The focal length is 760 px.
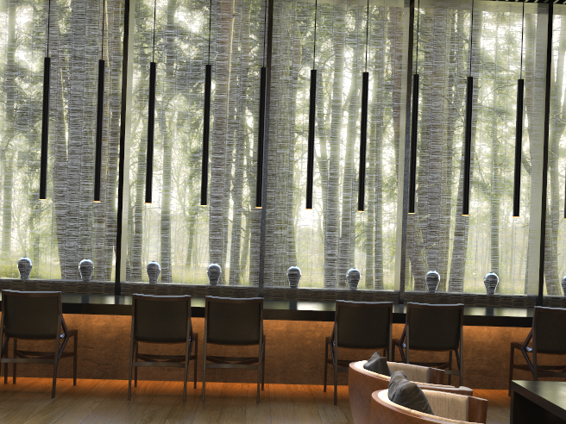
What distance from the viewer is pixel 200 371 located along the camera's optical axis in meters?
6.78

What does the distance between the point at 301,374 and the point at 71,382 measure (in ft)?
6.59

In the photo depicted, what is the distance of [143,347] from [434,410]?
375 cm

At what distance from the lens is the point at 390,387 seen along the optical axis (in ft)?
11.1

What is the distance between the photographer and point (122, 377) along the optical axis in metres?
6.76

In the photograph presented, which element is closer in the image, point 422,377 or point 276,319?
point 422,377

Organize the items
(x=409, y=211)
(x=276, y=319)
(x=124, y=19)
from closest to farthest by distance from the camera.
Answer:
(x=276, y=319) < (x=409, y=211) < (x=124, y=19)

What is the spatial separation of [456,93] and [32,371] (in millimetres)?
5108

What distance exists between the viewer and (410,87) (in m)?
8.16

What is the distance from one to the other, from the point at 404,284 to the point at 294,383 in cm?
190

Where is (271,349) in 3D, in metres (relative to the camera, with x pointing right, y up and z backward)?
(-0.10, -1.24, -6.81)

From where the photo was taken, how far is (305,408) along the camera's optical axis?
19.0 feet

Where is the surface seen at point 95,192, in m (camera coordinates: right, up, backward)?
(-1.67, 0.17, -6.84)

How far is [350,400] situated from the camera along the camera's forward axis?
13.5ft

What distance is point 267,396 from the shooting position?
20.4 feet

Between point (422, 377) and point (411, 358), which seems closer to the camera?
point (422, 377)

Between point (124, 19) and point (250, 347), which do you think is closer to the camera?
point (250, 347)

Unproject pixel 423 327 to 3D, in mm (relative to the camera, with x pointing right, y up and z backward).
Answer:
(1130, -929, -6100)

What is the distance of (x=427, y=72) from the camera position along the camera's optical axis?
21361 millimetres

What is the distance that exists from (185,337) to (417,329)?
186 centimetres

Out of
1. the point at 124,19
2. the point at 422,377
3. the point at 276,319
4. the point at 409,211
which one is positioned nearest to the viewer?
the point at 422,377

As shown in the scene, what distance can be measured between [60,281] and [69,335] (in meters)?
1.91

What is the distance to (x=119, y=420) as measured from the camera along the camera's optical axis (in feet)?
17.2
